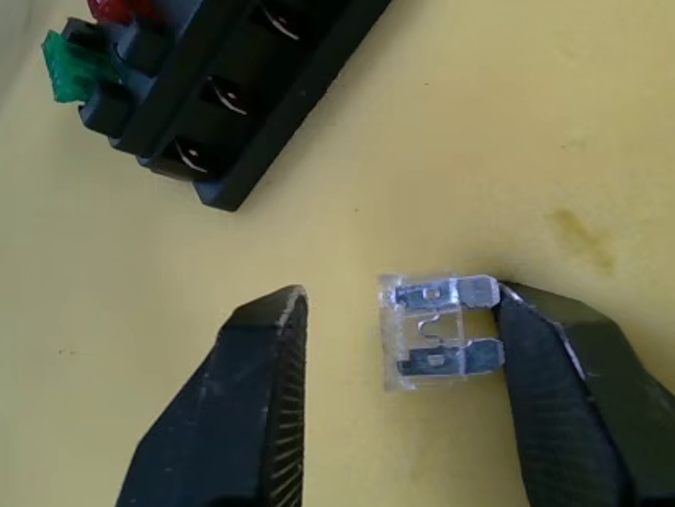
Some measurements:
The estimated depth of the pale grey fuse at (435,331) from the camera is 0.10 meters.
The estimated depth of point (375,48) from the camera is 0.12 meters.
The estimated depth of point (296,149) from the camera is 0.13 meters.
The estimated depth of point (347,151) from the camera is 0.12 meters.
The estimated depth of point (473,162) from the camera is 0.10 meters.
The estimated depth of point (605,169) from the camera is 0.09 meters.
